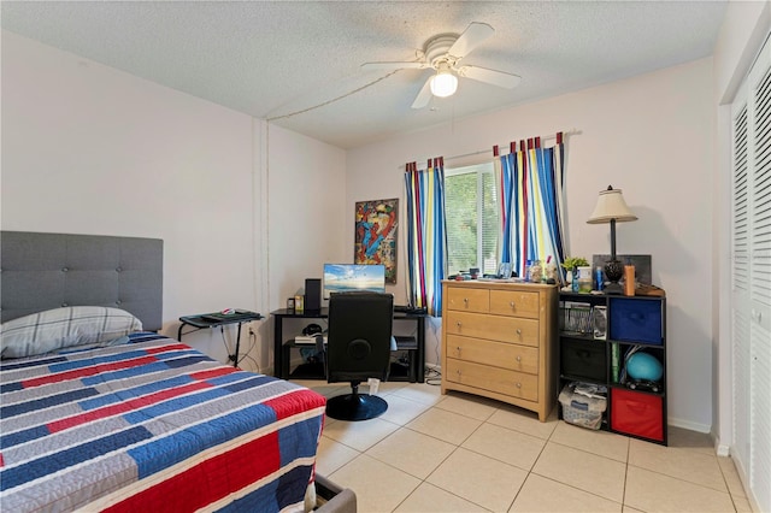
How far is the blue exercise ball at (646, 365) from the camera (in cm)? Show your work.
Edge pixels: (625, 367), (662, 367)
Physical size ≈ 24.7 cm
Size in pixels = 662 − 625 = 37 px
Focal length ≈ 350 px
Distance from the camera = focal length × physical size ÷ size in pixels = 350 × 24.7 ÷ 37 = 233.6 cm
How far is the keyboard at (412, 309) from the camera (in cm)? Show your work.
Edge pixels: (393, 307), (427, 311)
Physical size ≈ 35.4 cm
Size in pixels = √((427 − 393)² + (311 − 307)²) = 34 px
Distance from the camera = focal length × physical size ÷ size in pixels = 350 × 35.4 ÷ 34 = 364.4 cm
